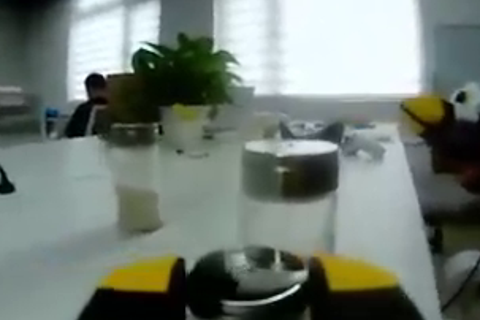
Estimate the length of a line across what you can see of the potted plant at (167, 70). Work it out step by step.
Actual size ≈ 33.0 cm
Edge pixels: (139, 47), (214, 109)
Size in the image = √((214 - 139)² + (109 - 47)²) = 97 px
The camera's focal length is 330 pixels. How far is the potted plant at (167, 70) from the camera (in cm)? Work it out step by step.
Distance from the camera = focal length × actual size / size in the image = 330 × 33.0 / 97 = 112.3 cm
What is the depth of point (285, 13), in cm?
261.0
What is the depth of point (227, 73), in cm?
109.7
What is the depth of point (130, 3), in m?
3.401
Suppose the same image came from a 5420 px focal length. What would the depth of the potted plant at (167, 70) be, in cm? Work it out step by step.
Distance from the camera = focal length × actual size / size in the image = 5420 × 33.0 / 97 = 1843.9 cm
